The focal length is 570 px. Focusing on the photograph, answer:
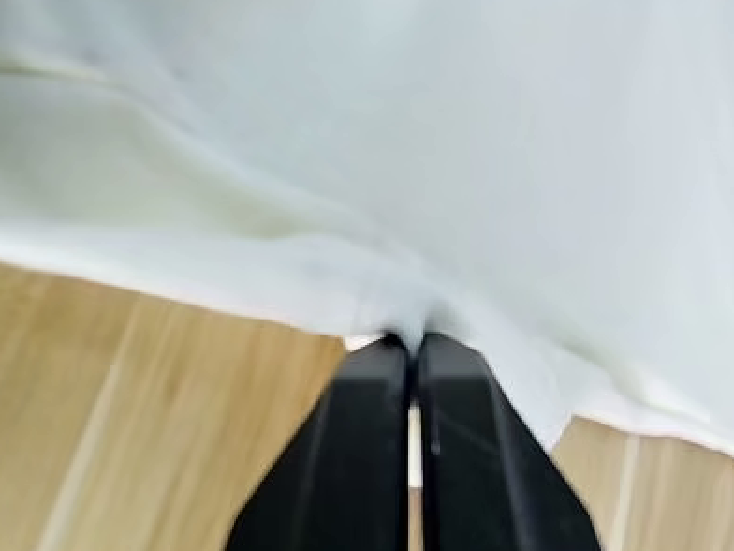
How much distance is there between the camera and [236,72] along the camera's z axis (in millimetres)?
128

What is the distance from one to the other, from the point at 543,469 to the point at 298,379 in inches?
2.92

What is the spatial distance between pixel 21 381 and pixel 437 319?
3.12 inches

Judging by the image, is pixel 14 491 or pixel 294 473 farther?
pixel 14 491

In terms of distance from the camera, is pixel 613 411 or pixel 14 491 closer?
pixel 14 491

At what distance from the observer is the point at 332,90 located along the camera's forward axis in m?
0.141

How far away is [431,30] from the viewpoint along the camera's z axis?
6.34 inches

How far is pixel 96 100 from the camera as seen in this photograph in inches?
4.40

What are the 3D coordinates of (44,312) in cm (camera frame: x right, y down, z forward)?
(-6.1, 0.7, 10.7)

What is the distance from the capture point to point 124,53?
0.381 ft

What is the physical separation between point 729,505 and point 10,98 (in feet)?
0.942

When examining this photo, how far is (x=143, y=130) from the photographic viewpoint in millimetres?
115

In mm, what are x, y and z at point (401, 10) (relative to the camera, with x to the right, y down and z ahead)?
(9, -70, 156)

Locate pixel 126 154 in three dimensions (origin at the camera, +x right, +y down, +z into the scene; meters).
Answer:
(-0.047, -0.023, 0.112)

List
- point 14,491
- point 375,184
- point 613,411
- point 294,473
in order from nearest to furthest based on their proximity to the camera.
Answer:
1. point 294,473
2. point 14,491
3. point 375,184
4. point 613,411

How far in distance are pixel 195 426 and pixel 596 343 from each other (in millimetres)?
132

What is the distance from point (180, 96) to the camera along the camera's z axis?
0.120 meters

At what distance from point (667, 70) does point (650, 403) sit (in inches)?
5.07

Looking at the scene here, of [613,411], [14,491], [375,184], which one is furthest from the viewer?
[613,411]

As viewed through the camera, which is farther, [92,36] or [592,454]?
[592,454]

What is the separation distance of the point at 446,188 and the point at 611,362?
0.087 metres

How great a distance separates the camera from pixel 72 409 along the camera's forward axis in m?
0.110

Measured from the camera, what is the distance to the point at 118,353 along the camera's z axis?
0.369 feet
